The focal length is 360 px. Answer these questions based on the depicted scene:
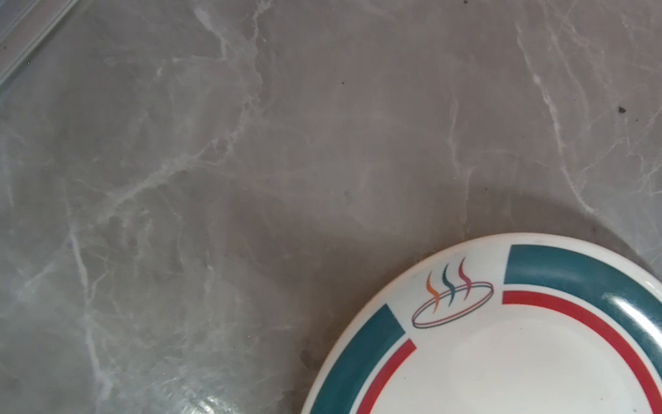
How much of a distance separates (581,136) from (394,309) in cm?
11.2

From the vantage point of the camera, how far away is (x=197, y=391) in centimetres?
14.1

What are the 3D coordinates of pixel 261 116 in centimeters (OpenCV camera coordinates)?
(-2.6, -3.3, 15.5)

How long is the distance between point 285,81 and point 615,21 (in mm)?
152

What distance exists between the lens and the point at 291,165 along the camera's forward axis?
152mm

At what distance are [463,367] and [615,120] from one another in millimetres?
125

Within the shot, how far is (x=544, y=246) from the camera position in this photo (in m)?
0.13

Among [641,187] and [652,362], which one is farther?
[641,187]

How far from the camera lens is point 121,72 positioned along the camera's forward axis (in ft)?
0.52

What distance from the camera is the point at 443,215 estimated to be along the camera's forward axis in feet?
0.48

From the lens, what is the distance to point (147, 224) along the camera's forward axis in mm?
151

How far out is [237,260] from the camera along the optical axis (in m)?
0.15

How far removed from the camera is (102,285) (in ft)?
0.49

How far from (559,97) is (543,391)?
0.12 meters

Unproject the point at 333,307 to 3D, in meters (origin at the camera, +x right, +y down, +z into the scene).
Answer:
(0.002, 0.038, 0.143)

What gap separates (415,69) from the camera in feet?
0.51

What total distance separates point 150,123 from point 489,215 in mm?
139

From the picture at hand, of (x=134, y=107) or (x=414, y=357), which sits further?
(x=134, y=107)

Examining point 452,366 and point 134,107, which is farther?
point 134,107

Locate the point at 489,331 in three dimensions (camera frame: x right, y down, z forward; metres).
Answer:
(0.064, 0.047, 0.134)

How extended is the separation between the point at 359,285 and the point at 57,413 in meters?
0.12
